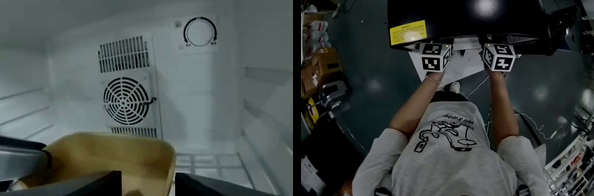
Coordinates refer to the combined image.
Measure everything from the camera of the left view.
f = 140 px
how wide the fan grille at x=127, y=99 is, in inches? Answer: 3.2 in
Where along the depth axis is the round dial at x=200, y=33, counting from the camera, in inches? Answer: 6.9 in or so.
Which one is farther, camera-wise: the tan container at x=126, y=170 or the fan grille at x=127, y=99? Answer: The fan grille, by depth.
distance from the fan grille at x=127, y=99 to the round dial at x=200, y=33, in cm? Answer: About 14.4 cm apart.
